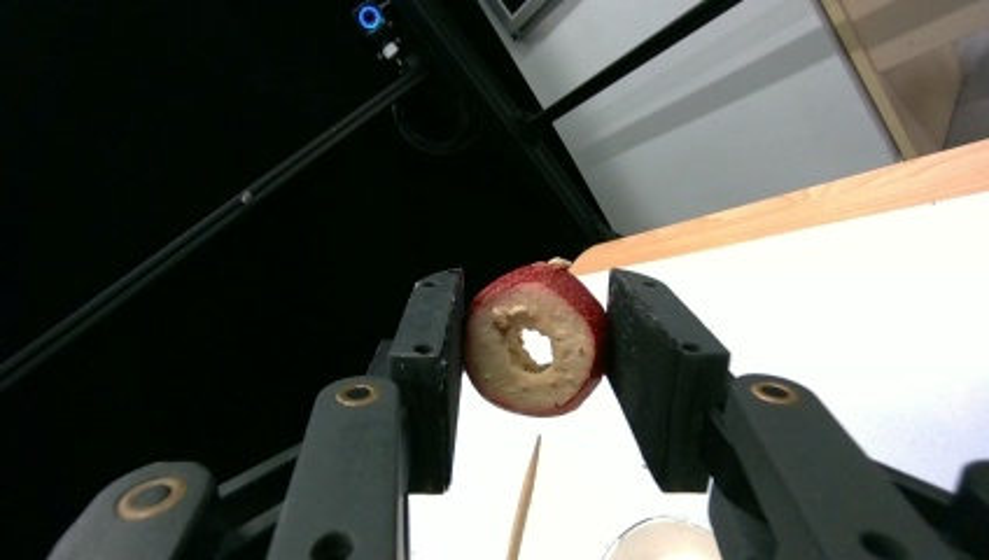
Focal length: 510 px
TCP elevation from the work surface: 165 mm.
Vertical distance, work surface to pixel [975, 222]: 0 mm.
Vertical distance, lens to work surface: 205 mm.
